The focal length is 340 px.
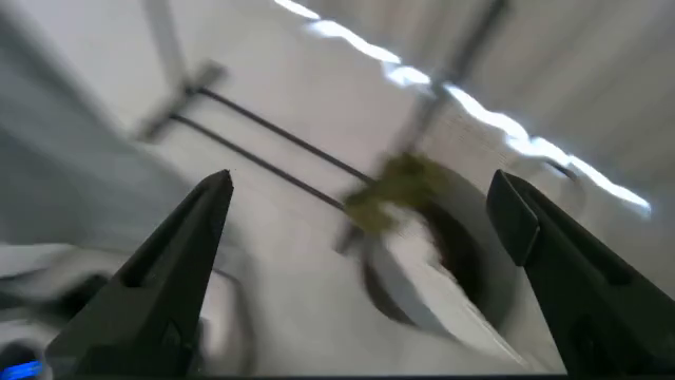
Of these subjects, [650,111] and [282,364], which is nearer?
[282,364]

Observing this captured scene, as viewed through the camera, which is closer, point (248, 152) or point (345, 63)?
point (248, 152)

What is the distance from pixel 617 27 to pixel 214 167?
1.293 metres

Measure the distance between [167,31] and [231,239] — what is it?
903 mm

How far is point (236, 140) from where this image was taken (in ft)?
3.827

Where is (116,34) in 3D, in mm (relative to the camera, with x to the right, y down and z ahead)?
(-831, -604, 1279)

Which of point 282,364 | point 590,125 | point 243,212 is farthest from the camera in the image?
point 590,125

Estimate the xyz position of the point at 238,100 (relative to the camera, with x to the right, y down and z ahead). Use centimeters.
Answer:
(-35.2, -33.6, 124.4)

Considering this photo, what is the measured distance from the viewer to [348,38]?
145.2cm

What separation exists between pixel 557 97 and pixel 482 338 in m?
1.018

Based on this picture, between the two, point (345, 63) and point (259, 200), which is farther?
point (345, 63)

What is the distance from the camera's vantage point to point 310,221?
1088 mm

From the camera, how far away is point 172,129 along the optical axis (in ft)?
3.735

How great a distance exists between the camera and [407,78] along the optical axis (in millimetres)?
1438

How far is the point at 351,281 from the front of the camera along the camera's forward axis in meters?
1.029

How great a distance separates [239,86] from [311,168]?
433 millimetres

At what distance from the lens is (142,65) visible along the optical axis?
4.057ft

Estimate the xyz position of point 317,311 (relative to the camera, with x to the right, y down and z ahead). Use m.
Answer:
(-0.050, 0.339, 0.975)

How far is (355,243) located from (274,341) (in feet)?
1.204

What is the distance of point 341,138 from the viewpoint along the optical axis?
1.250 metres

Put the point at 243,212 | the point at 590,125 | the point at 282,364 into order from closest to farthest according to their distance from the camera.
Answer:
the point at 282,364
the point at 243,212
the point at 590,125

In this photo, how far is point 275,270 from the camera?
3.290ft

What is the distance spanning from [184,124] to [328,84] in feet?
1.833
